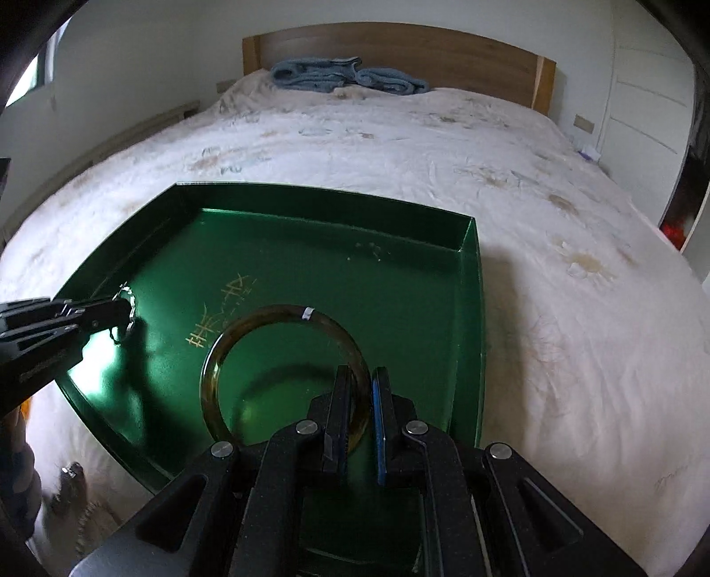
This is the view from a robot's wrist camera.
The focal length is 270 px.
Are the camera and the shallow green tray near column 320, row 195 separated by more than 10 centimeters?

Yep

Quick one: the surface at column 529, row 106 nearer the lens than the surface at column 467, row 367?

Nope

Compare the depth of the surface at column 195, row 280 and the surface at column 328, row 341; which is closer to the camera?

The surface at column 328, row 341

What depth does the camera see the surface at column 250, row 294 at, in centimeters?

16.7 centimeters

